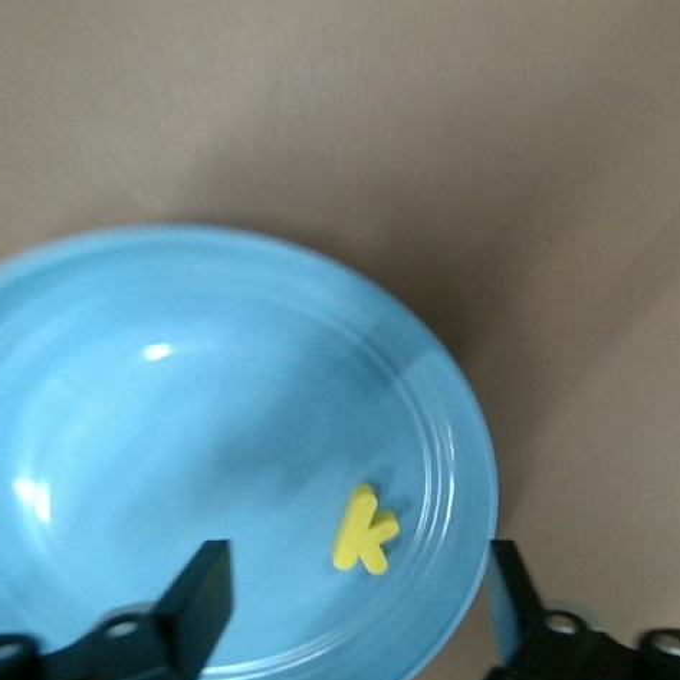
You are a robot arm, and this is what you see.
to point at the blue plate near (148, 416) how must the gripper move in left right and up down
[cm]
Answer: 7.3 to the left, 3.8 up
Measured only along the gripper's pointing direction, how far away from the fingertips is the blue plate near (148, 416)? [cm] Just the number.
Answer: 2.6
